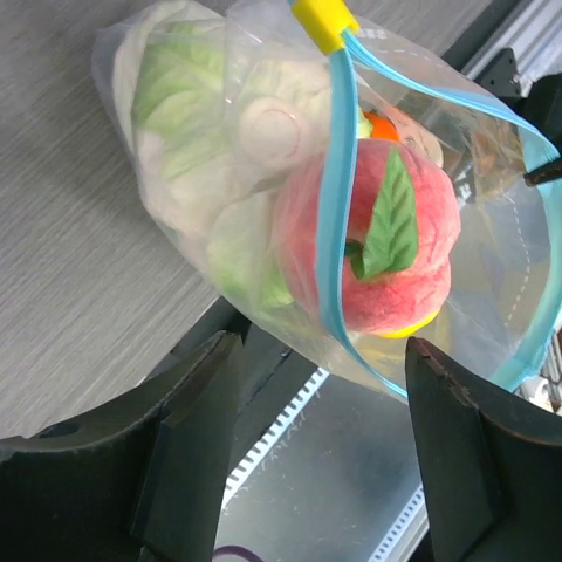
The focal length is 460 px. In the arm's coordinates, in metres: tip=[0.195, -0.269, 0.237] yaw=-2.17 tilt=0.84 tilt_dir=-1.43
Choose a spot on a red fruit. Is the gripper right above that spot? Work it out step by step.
Red fruit: pixel (390, 301)
Going straight down, the gripper lands at: (264, 308)
Offset right in the picture ≈ 0.027 m
Offset up in the picture ≈ 0.007 m
Picture right, in the arm's axes = (cos(yaw), sin(yaw)) = (cos(-2.17), sin(-2.17)) = (-0.564, -0.826)
Picture up, in the arm's axes = (-sin(yaw), cos(yaw)) = (0.826, -0.564)
Move = offset right × picture right + offset up × picture up = 0.027 × (-0.564, -0.826) + 0.007 × (0.826, -0.564) = (-0.009, -0.026) m
Goal = tip + move = (0.195, -0.269) + (-0.009, -0.026) = (0.186, -0.295) m
Length of the move = √((-0.009)² + (-0.026)²) = 0.028 m
Lined up (within 0.02 m)? 0.028 ≥ 0.02, so no
